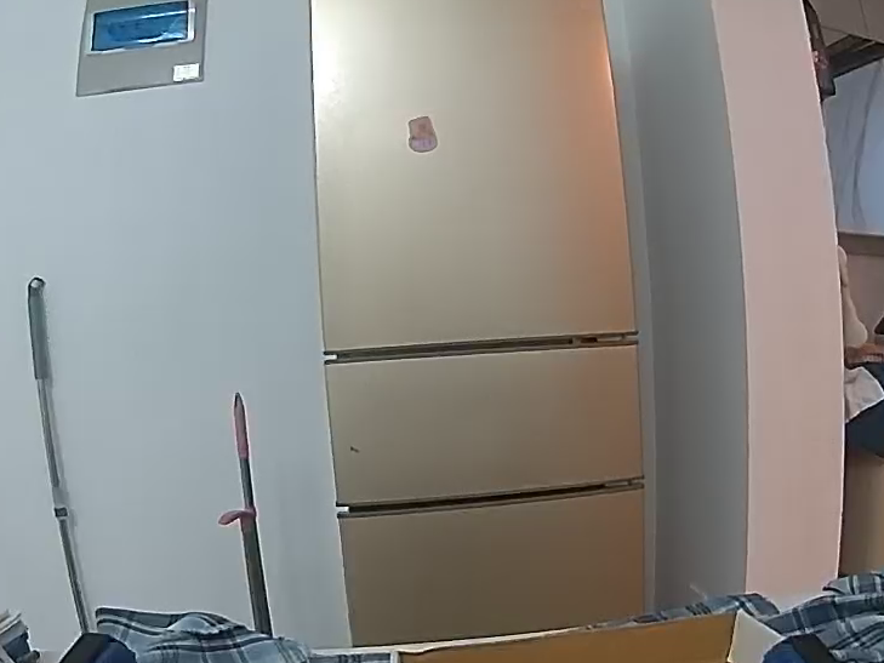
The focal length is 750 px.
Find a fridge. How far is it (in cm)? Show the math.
Position in the image: (475, 274)
Opposite edges: (320, 279), (629, 260)
Span in pixels = sqrt((629 - 320)^2 + (279 - 260)^2) = 310 px
Physical span ≈ 51.5 cm
Depth = focal length * physical span / span in pixels = 750 * 51.5 / 310 = 124.6 cm
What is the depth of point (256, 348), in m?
1.65
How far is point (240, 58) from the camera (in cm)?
158.0
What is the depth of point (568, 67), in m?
1.18
